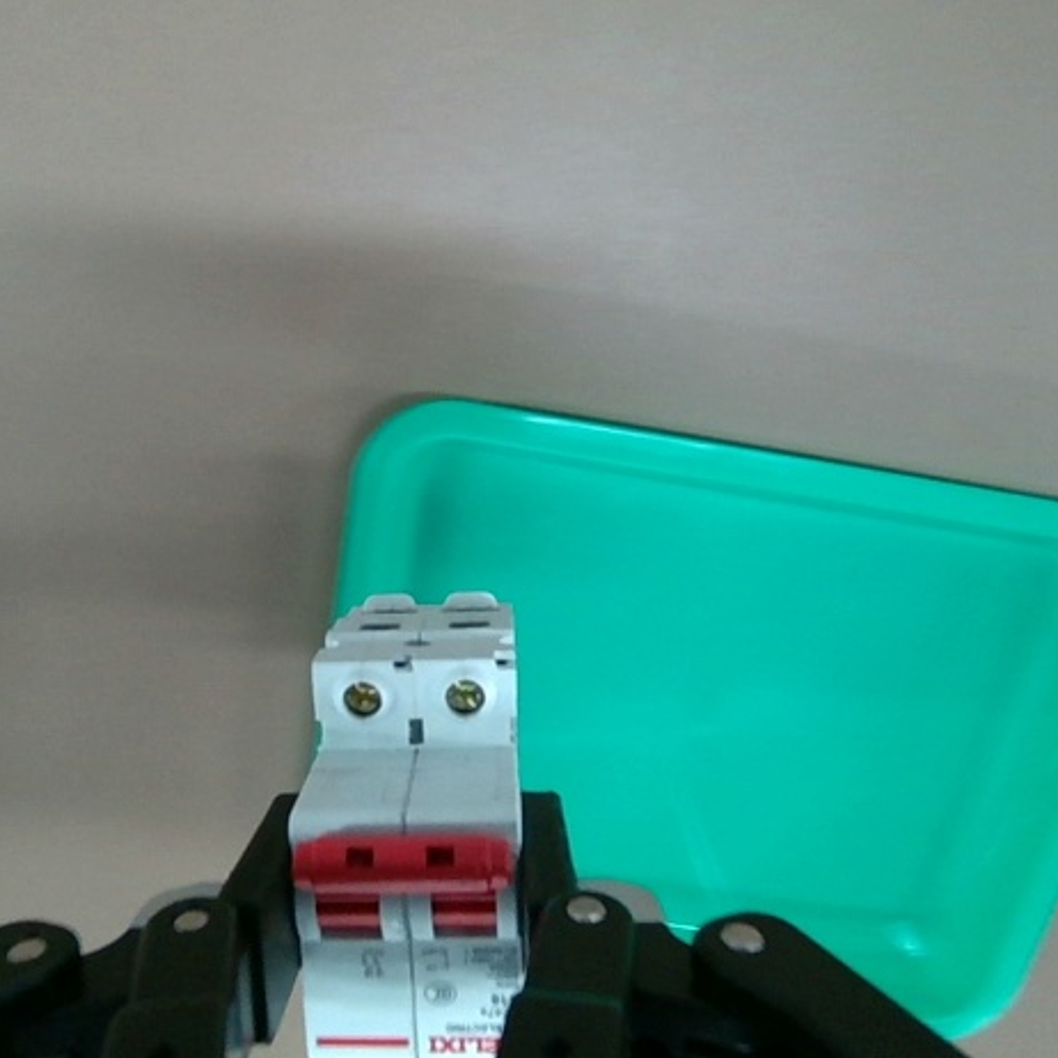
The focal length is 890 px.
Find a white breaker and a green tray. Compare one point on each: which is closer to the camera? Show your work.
White breaker: pixel (408, 811), depth ≈ 13.8 cm
Green tray: pixel (837, 697), depth ≈ 39.1 cm
Depths: 13.8 < 39.1
Answer: white breaker
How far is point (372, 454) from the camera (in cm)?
32.9
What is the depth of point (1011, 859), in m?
0.398
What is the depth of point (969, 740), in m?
0.398
